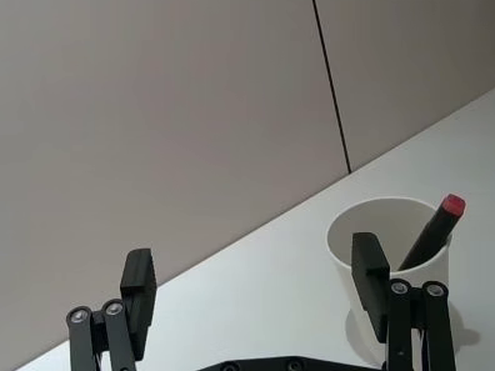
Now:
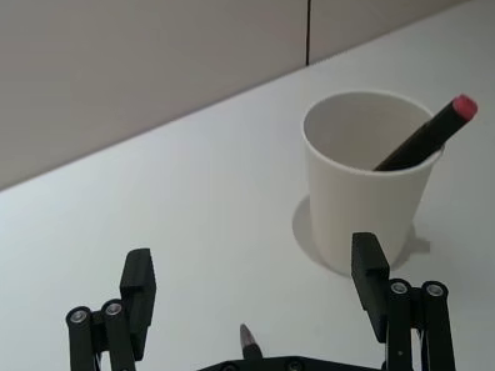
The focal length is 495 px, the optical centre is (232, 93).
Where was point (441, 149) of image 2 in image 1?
[447, 242]
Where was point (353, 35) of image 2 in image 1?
[387, 138]
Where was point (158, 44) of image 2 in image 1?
[206, 177]
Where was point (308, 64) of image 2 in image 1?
[350, 172]
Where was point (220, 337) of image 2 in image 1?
out of view
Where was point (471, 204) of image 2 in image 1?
out of view
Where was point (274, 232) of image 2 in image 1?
[328, 341]
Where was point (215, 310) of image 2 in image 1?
out of view
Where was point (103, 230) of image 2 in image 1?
[174, 354]
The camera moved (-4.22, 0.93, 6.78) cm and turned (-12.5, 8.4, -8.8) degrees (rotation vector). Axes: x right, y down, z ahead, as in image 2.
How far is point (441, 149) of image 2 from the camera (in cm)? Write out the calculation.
Match in image 1: (447, 242)
Lens distortion: small
With the camera's turn undone = (447, 242) rotated by (12.5, -8.4, 8.8) degrees = (343, 149)
Parallax in x = 343 - 441 = -98 px
Pixels from centre = 343 - 232 = 111 px
Depth = (focal length * move right - pixels from centre * move ahead) / parallax = (495 * (-4.22) - 111 * 6.78) / (-98) = (-2088.9 - 752.58) / (-98) = -2841.48 / (-98) = 29.0 cm
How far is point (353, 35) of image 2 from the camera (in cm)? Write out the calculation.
Match in image 1: (387, 138)
Lens distortion: small
With the camera's turn undone = (387, 138) rotated by (12.5, -8.4, 8.8) degrees = (310, 47)
Parallax in x = 310 - 353 = -43 px
Pixels from centre = 310 - 232 = 78 px
Depth = (focal length * move right - pixels from centre * move ahead) / parallax = (495 * (-4.22) - 78 * 6.78) / (-43) = (-2088.9 - 528.84) / (-43) = -2617.74 / (-43) = 60.9 cm
